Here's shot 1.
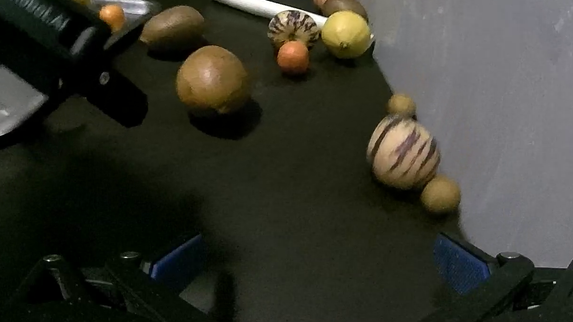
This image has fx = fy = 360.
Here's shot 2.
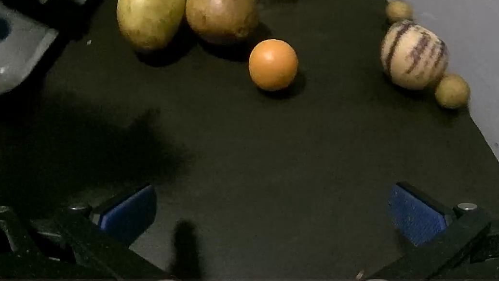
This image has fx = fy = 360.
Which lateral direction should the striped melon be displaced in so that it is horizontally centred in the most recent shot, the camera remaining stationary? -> left
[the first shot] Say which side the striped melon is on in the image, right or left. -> right
